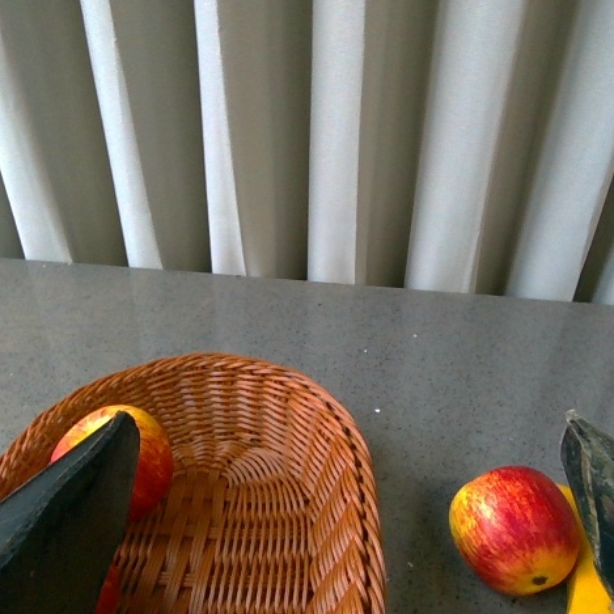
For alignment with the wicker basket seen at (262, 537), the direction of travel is left.
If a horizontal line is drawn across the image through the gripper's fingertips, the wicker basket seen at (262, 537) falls below it.
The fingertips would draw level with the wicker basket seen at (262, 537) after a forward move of 14 cm.
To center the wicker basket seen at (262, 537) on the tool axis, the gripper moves 3 cm left and 22 cm down.
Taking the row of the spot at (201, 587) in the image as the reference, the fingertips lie above it.
